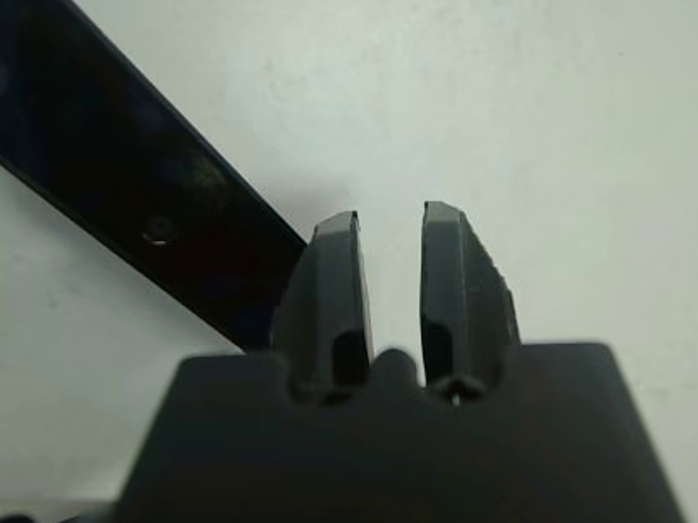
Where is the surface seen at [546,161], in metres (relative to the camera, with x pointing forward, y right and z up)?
(0.163, 0.067, 0.034)

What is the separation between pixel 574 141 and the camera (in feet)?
0.543

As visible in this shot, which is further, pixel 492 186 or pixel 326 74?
pixel 492 186

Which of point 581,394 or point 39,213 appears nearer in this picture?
point 581,394

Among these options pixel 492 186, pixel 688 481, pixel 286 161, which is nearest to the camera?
pixel 286 161

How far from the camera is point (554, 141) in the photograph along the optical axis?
162mm

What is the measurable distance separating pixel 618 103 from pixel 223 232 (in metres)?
0.144

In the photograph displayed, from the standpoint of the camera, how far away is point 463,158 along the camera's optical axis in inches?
5.85

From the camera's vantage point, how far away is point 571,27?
0.490ft

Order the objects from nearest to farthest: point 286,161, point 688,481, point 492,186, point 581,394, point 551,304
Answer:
point 581,394
point 286,161
point 492,186
point 551,304
point 688,481

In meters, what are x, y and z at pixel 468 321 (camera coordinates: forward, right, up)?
(0.075, 0.018, -0.009)

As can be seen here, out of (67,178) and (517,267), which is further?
(517,267)

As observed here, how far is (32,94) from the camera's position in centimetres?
10.0

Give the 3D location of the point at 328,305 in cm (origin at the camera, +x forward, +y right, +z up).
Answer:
(8.2, -0.3, -0.7)

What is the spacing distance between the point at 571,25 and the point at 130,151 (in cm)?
13.4

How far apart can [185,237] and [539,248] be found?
120 millimetres

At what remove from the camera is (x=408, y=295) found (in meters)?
0.157

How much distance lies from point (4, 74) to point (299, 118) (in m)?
0.058

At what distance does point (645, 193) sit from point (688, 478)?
0.214m

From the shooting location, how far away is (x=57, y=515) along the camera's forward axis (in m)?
0.132

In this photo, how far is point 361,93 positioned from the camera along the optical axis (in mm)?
129

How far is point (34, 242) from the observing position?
0.111 m

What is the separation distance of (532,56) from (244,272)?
0.354ft
